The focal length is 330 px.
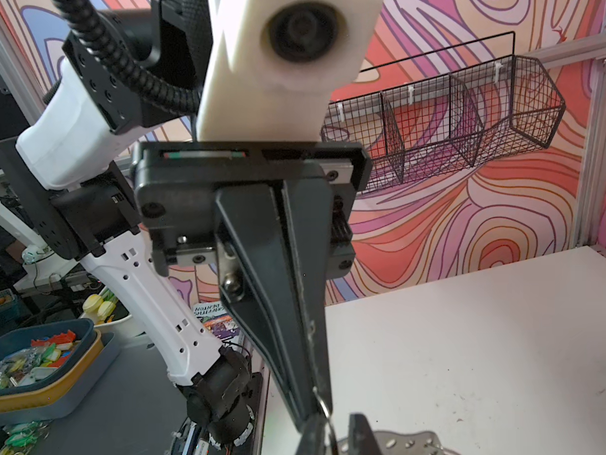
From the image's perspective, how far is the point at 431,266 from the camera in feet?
2.53

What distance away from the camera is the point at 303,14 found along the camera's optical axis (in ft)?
0.31

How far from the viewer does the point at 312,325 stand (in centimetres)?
11.9

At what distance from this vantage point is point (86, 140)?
314 millimetres

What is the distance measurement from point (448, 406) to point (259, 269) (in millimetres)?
472

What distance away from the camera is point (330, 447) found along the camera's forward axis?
10.2 cm

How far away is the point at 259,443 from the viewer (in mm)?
503

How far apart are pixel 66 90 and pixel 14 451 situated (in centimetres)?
64.4

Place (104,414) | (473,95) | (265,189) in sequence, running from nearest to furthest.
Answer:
1. (265,189)
2. (473,95)
3. (104,414)

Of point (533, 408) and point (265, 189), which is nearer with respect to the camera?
point (265, 189)

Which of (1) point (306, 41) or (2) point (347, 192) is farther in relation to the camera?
(2) point (347, 192)

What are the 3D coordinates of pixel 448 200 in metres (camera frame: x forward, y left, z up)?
(0.706, -0.323, 0.055)

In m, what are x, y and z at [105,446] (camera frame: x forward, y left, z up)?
(0.572, 0.328, -0.345)

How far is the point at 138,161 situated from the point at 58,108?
0.24m

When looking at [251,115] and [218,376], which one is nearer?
[251,115]

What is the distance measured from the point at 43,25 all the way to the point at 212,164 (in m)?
0.67

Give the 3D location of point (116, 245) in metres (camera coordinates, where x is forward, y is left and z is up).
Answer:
(0.418, 0.220, -0.021)

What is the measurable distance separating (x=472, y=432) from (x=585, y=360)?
0.22 m

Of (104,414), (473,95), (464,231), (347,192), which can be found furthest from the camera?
(464,231)

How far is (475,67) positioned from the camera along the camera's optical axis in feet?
1.85

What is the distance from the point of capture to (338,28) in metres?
0.10

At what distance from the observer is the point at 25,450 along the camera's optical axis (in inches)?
24.08

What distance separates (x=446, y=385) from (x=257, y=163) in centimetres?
49.7
